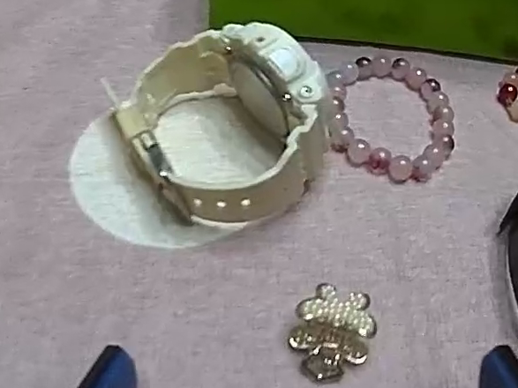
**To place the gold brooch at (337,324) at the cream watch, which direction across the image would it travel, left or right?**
left

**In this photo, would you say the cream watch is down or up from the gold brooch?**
up

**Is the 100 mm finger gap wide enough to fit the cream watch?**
yes

